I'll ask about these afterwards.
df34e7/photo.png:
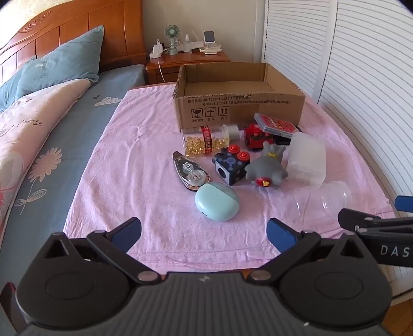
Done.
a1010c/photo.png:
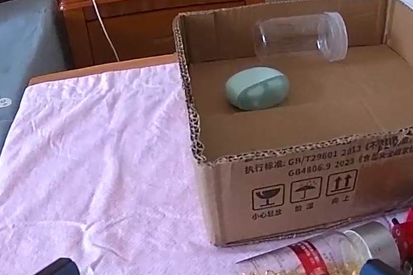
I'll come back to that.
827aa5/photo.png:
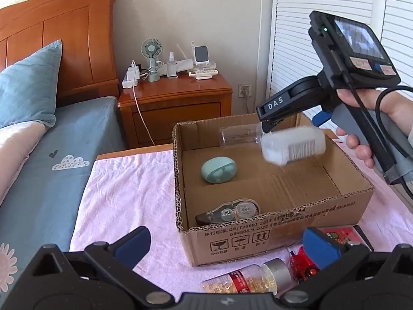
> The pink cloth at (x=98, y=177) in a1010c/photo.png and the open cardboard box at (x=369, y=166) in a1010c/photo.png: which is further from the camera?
The pink cloth.
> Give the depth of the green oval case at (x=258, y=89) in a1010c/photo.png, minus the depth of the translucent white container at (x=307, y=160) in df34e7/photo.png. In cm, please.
11.5 centimeters.
